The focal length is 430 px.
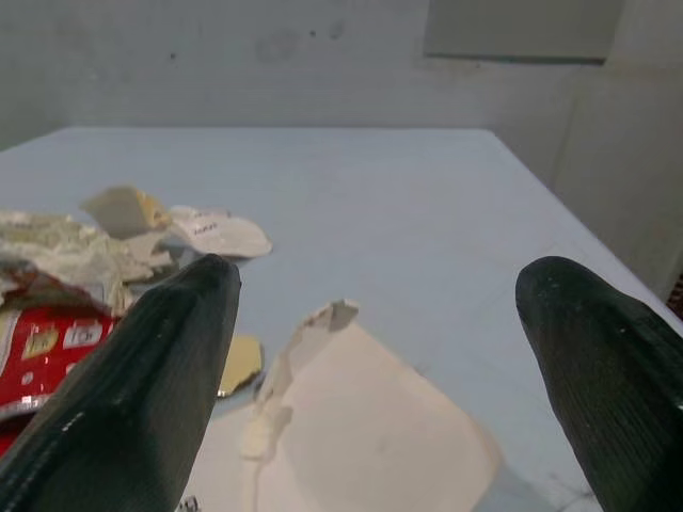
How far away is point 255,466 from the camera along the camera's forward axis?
7.70 inches

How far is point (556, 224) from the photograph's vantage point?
43.4 cm

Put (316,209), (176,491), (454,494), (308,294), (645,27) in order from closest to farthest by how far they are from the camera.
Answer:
(176,491) → (454,494) → (308,294) → (316,209) → (645,27)

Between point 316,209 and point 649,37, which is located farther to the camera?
point 649,37

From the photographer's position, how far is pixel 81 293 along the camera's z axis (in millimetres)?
240

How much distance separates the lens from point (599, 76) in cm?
80.0

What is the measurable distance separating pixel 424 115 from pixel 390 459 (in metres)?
0.745

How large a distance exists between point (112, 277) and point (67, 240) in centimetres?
6.1

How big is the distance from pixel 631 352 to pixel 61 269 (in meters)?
0.262

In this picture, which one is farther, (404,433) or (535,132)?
(535,132)

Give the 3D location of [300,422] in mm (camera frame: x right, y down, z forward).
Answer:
(-21, 86, 217)

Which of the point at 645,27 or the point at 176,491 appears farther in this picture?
the point at 645,27

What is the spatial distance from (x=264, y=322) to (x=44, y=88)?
849 mm

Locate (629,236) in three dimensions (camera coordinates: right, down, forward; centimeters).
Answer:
(58.2, -3.1, 86.9)

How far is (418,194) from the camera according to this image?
49.7 centimetres

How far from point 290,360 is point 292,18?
0.746m

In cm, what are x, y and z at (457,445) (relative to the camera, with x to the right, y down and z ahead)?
(5.5, 9.2, 20.5)

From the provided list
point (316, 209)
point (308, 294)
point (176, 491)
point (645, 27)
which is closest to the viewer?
point (176, 491)

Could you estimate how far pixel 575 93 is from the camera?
808 mm

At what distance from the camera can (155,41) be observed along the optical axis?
81.8cm

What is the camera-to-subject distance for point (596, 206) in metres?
0.856

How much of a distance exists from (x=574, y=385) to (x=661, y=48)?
977mm

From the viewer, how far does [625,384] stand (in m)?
0.065
